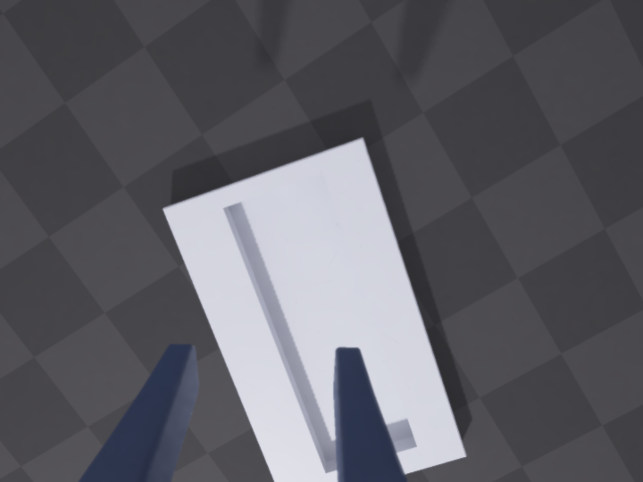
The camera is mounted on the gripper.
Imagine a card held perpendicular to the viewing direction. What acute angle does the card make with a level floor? About 11°
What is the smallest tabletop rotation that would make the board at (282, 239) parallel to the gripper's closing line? About 69°
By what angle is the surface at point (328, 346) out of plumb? About 90°
